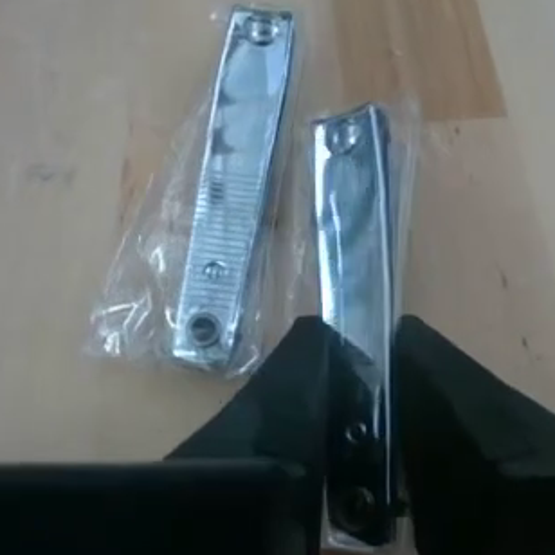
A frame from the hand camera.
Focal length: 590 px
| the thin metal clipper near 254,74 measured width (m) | 0.015 |
